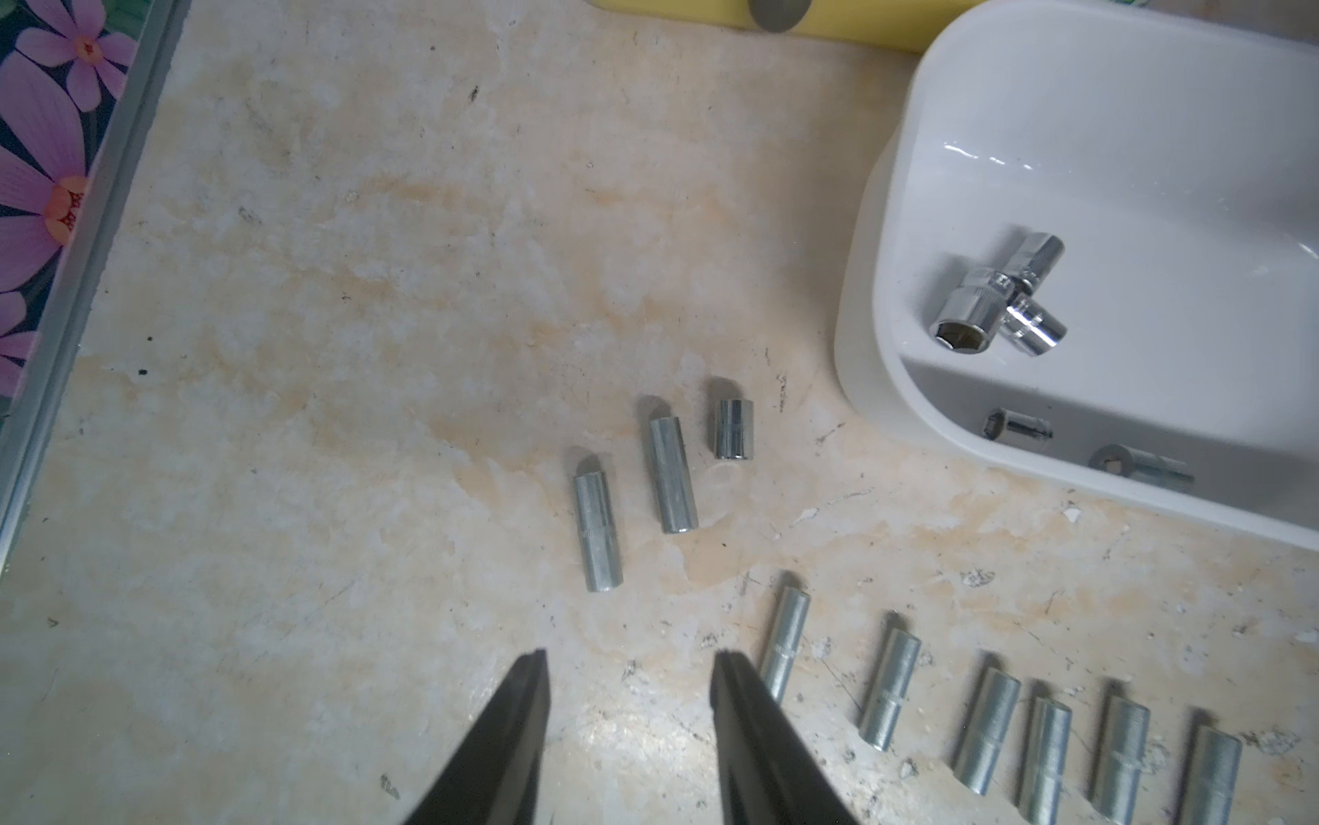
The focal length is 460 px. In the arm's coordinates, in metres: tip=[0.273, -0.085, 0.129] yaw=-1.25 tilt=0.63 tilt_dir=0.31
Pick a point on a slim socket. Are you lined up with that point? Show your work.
Slim socket: at (886, 700)
Going straight down, the gripper lands at: (642, 574)
Offset right in the image ≈ 0.104 m
Offset up in the image ≈ -0.048 m
Image right, in the arm's axes = (cos(yaw), sin(yaw)) = (cos(-1.25), sin(-1.25)) = (0.315, -0.949)
Image up, in the arm's axes = (-sin(yaw), cos(yaw)) = (0.949, 0.315)
Move = offset right × image right + offset up × image up = 0.104 × (0.315, -0.949) + (-0.048) × (0.949, 0.315) = (-0.013, -0.114) m
Goal = tip + move = (0.273, -0.085) + (-0.013, -0.114) = (0.260, -0.199) m
Length of the move = √((-0.013)² + (-0.114)²) = 0.115 m
Lined up (within 0.02 m)? 0.115 ≥ 0.02, so no
